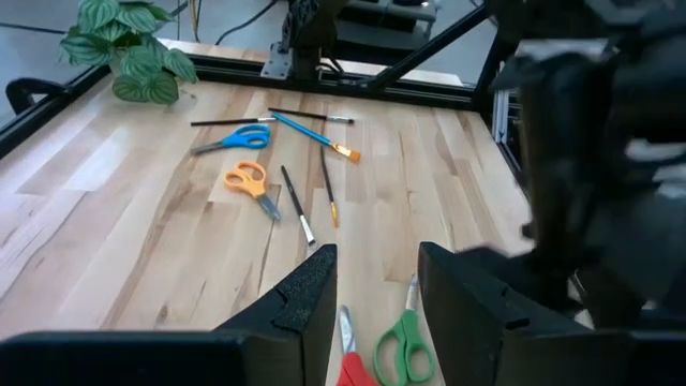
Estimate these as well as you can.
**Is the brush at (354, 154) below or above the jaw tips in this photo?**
above

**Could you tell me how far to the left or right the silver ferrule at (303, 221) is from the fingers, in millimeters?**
left 63 millimeters

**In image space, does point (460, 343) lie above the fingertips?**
no

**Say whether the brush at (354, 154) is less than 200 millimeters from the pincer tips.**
no

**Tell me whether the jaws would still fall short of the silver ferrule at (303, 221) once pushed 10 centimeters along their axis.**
yes

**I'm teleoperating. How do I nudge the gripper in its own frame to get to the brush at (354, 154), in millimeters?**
right 1 millimeter, down 68 millimeters, forward 432 millimeters

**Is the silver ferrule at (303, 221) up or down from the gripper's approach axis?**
down

